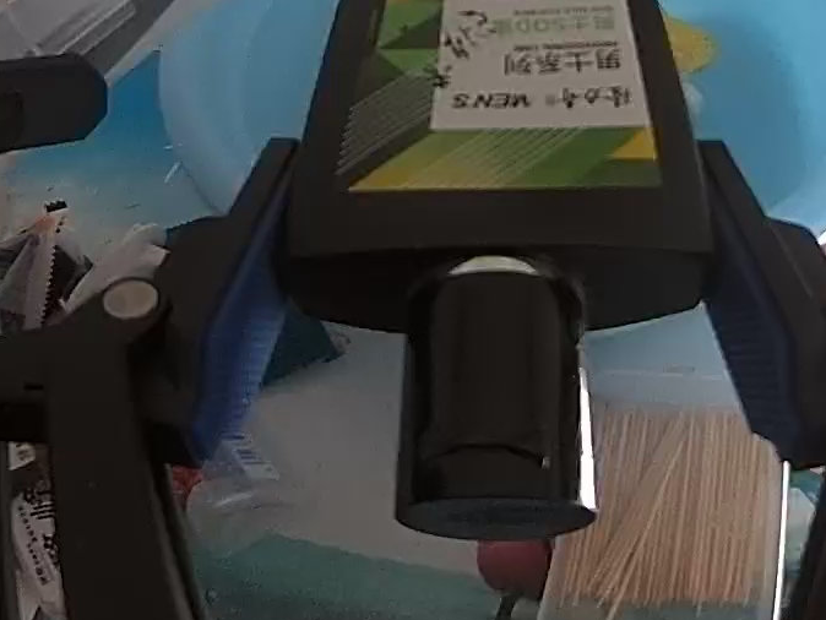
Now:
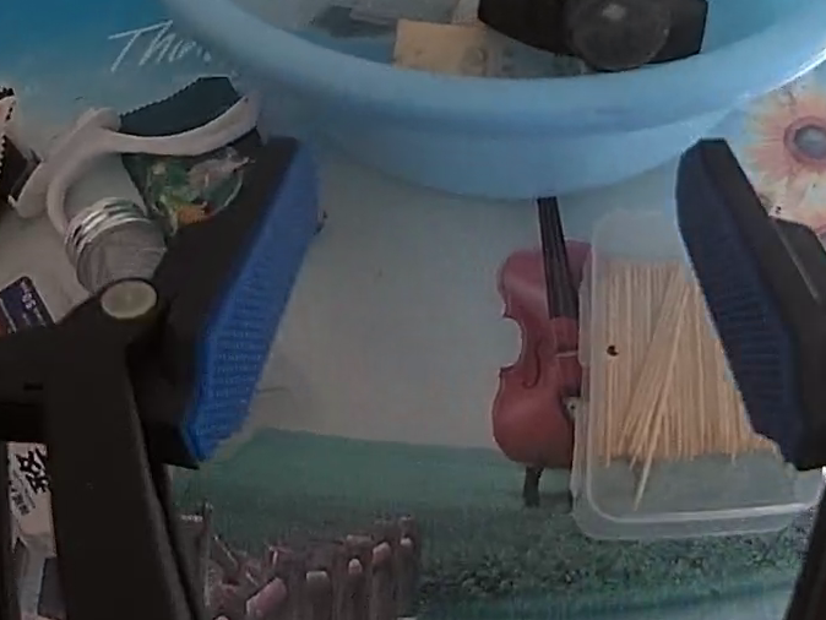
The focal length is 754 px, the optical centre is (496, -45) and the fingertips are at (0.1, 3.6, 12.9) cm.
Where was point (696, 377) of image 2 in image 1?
[675, 525]
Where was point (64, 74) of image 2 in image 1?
[119, 180]
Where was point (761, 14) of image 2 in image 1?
[797, 165]
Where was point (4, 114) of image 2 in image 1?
[55, 226]
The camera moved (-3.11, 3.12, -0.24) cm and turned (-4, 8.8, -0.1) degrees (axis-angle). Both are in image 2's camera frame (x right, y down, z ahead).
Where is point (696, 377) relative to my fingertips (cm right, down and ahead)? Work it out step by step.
In image 1: (675, 525)
Lens distortion: too large to triangulate
Estimated depth ≈ 17.8 cm
Right of the camera ≈ 5.5 cm
Down from the camera ≈ 11.6 cm
Offset = (right, down, depth) - fingertips = (5.5, 11.6, 17.8) - (0.1, 3.6, 12.9) = (5.4, 8.0, 4.9) cm
Between the fingers? no
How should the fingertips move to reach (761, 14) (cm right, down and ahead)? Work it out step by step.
In image 1: (797, 165)
Lens distortion: too large to triangulate
Estimated depth ≈ 25.8 cm
Right of the camera ≈ 9.5 cm
Down from the camera ≈ 2.1 cm
Offset = (right, down, depth) - fingertips = (9.5, 2.1, 25.8) - (0.1, 3.6, 12.9) = (9.4, -1.5, 12.9) cm
Between the fingers? no
